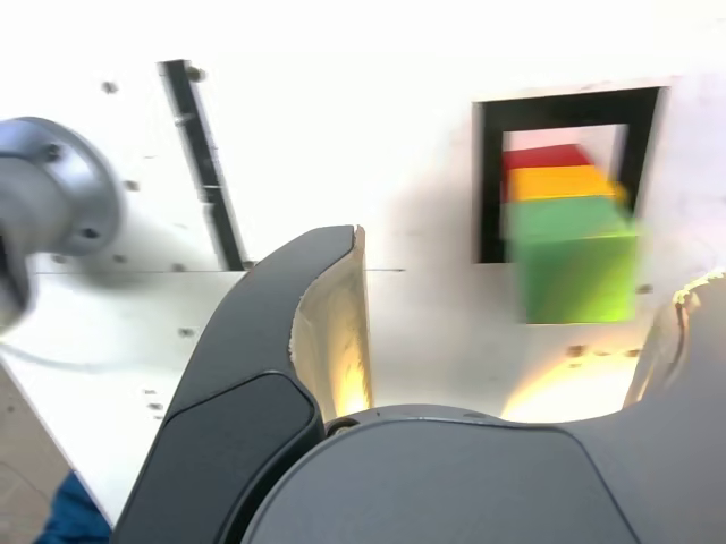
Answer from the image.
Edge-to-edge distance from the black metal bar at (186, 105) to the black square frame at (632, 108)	17 centimetres
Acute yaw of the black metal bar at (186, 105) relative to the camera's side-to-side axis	82 deg
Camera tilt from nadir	32 deg
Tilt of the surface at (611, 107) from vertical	89 deg
